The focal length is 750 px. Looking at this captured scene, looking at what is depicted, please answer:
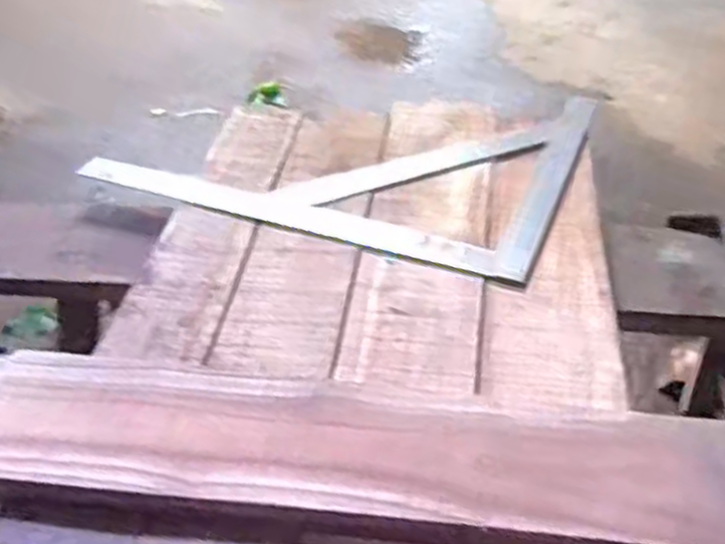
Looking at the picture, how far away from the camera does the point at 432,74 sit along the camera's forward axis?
2233 mm

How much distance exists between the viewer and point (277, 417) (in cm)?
64.3

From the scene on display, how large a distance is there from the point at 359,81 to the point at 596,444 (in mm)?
1798

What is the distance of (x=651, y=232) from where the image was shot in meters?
0.903

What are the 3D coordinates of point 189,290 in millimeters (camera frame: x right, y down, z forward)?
(-187, 20, 808)

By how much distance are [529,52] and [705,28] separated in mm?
542

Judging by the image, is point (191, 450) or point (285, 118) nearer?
point (191, 450)

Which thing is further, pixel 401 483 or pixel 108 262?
pixel 108 262

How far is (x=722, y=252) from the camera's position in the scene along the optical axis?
2.818ft

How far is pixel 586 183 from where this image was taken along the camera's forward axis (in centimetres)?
92.4

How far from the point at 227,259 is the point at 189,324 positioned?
105 mm

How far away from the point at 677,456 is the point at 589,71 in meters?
1.725

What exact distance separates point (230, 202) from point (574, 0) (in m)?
1.976

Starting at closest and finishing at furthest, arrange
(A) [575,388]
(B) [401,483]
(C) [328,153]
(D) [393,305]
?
(B) [401,483], (A) [575,388], (D) [393,305], (C) [328,153]

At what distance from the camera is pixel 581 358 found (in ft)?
2.361

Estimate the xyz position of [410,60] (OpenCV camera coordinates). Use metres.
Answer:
(0.149, -0.660, 2.337)

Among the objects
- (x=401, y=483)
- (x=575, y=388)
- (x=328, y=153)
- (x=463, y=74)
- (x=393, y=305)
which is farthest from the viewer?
(x=463, y=74)

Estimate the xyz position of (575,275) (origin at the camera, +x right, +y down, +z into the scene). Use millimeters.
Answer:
(229, 4, 802)

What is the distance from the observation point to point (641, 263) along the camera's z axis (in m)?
0.869

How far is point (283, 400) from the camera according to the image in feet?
2.156

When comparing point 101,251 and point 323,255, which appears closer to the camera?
point 323,255

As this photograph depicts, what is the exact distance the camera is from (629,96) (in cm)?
201.7

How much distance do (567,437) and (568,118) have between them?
1.867 ft
